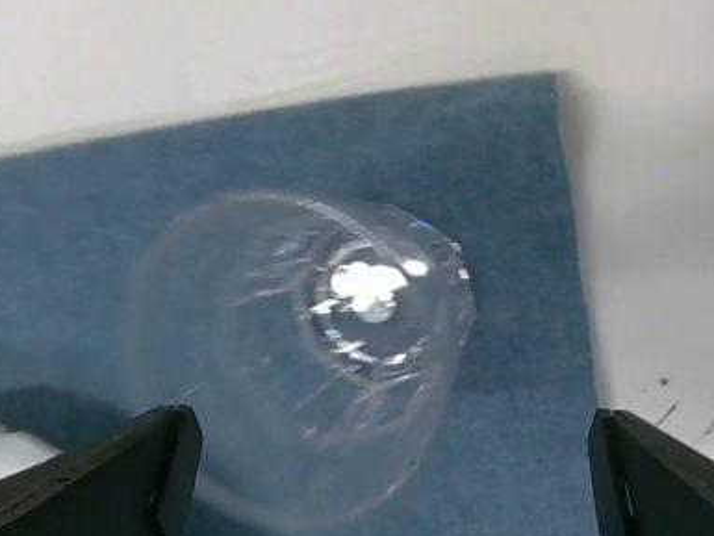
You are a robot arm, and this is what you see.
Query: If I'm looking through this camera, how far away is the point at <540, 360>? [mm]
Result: Depth: 239 millimeters.
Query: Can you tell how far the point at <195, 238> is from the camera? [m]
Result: Somewhere near 0.274 meters.
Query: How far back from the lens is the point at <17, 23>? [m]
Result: 0.291 meters from the camera.
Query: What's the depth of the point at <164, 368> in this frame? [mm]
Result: That's 288 millimeters.
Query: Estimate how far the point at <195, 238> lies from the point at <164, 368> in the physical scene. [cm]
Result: 5.4 centimeters
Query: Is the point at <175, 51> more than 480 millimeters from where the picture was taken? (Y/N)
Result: N
